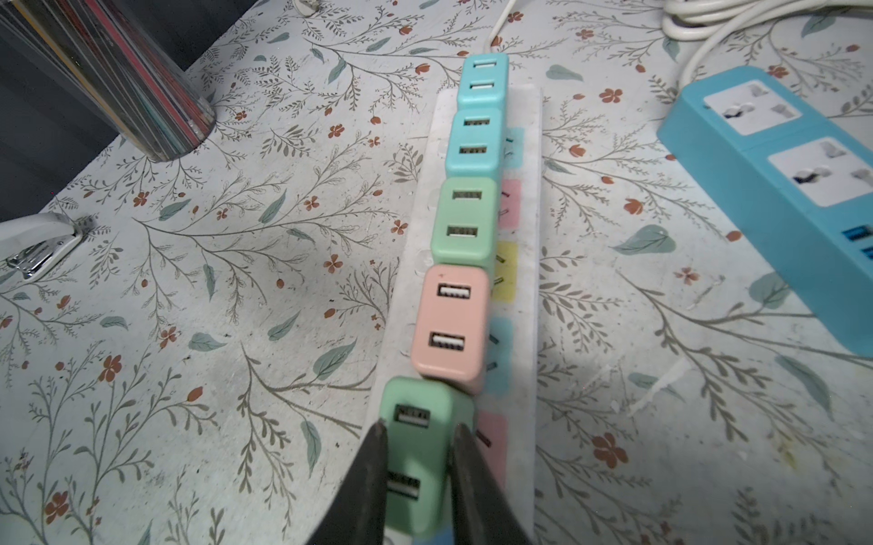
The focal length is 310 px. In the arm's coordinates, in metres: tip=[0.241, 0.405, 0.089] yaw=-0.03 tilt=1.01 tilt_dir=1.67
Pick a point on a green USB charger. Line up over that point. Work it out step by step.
Green USB charger: pixel (415, 453)
Going straight down, the gripper lands at: (417, 439)
Gap right in the picture: about 0.000 m
Gap up in the picture: about -0.003 m
Picture right, in the arm's axes = (cos(yaw), sin(yaw)) = (cos(-0.03), sin(-0.03)) = (1.000, -0.030)
Picture up, in the arm's axes = (-sin(yaw), cos(yaw)) = (0.030, 1.000)
Move = gap right * picture right + gap up * picture up = 0.000 * (1.000, -0.030) + (-0.003) * (0.030, 1.000) = (0.000, -0.003) m
Goal = tip + move = (0.241, 0.405) + (0.000, -0.003) = (0.241, 0.402) m
Distance to move = sqrt(0.000^2 + (-0.003)^2) = 0.003 m
Lined up before moving (within 0.02 m)? 0.003 < 0.02, so yes
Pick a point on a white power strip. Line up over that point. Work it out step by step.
White power strip: pixel (522, 302)
Going straight down, the gripper lands at: (417, 439)
Gap right in the picture: about 0.044 m
Gap up in the picture: about 0.058 m
Picture right, in the arm's axes = (cos(yaw), sin(yaw)) = (cos(-0.03), sin(-0.03)) = (1.000, -0.030)
Picture up, in the arm's axes = (-sin(yaw), cos(yaw)) = (0.030, 1.000)
Move = gap right * picture right + gap up * picture up = 0.044 * (1.000, -0.030) + 0.058 * (0.030, 1.000) = (0.046, 0.057) m
Goal = tip + move = (0.241, 0.405) + (0.046, 0.057) = (0.287, 0.462) m
Distance to move = sqrt(0.046^2 + 0.057^2) = 0.073 m
Lined up before moving (within 0.02 m)? 0.073 >= 0.02, so no
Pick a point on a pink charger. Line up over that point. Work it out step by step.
Pink charger: pixel (449, 325)
Going straight down, the gripper lands at: (417, 439)
Gap right in the picture: about 0.012 m
Gap up in the picture: about 0.034 m
Picture right, in the arm's axes = (cos(yaw), sin(yaw)) = (cos(-0.03), sin(-0.03)) = (1.000, -0.030)
Picture up, in the arm's axes = (-sin(yaw), cos(yaw)) = (0.030, 1.000)
Move = gap right * picture right + gap up * picture up = 0.012 * (1.000, -0.030) + 0.034 * (0.030, 1.000) = (0.013, 0.034) m
Goal = tip + move = (0.241, 0.405) + (0.013, 0.034) = (0.254, 0.439) m
Distance to move = sqrt(0.013^2 + 0.034^2) = 0.036 m
Lined up before moving (within 0.02 m)? 0.036 >= 0.02, so no
